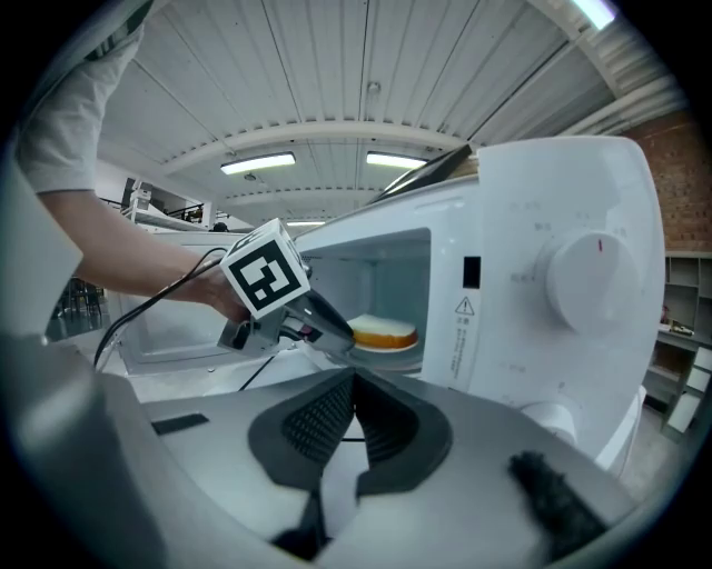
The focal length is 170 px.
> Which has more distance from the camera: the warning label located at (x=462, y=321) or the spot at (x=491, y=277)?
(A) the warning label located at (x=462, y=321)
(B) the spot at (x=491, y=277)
A
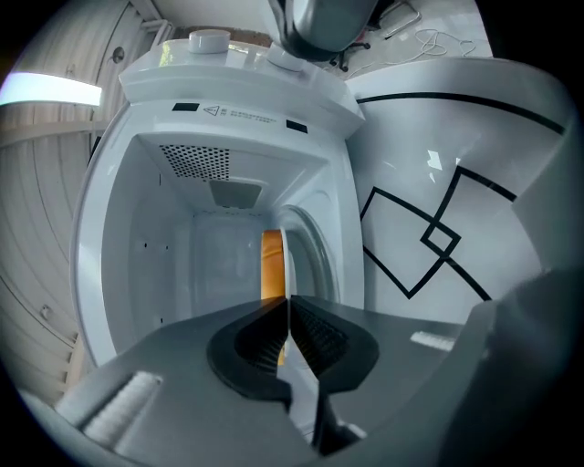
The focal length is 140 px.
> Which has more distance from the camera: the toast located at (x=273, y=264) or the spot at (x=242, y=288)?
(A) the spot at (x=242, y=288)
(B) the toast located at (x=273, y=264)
A
